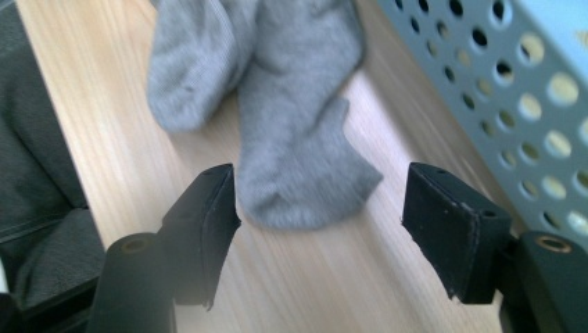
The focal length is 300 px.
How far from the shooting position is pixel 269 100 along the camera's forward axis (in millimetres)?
172

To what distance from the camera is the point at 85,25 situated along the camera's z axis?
0.196 metres

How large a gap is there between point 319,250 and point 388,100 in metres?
0.088

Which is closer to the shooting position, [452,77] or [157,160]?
[452,77]

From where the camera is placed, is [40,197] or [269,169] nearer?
[269,169]

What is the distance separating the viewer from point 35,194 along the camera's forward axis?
0.279m

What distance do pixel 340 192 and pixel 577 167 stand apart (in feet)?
0.303

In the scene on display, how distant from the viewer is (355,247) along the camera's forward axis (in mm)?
153

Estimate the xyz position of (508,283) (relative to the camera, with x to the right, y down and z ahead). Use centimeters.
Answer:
(4.7, 2.6, 6.6)

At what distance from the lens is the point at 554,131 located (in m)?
0.097

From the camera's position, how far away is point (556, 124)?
3.71 inches

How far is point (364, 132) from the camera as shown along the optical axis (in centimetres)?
16.3

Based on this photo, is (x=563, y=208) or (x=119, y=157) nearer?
(x=563, y=208)

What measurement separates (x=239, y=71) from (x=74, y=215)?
0.248 meters

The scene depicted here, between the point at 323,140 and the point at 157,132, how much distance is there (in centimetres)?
9.8

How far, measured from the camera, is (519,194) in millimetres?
134

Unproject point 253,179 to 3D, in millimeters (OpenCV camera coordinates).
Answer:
(-22, 7, 166)

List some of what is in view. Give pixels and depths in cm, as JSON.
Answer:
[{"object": "crumpled grey knitted socks", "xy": [278, 131], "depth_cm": 16.9}]
